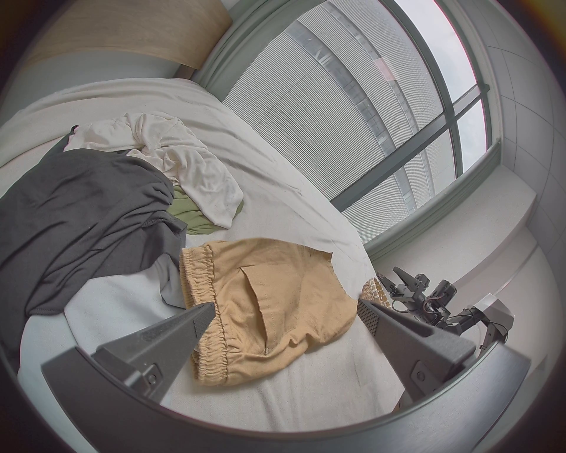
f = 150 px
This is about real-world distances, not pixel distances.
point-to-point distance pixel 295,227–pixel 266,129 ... 89.9 cm
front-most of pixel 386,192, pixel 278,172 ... pixel 278,172
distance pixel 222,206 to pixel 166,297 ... 19.3 cm
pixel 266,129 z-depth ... 100.5 cm
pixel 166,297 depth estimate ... 13.1 cm
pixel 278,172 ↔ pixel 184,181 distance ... 53.2 cm
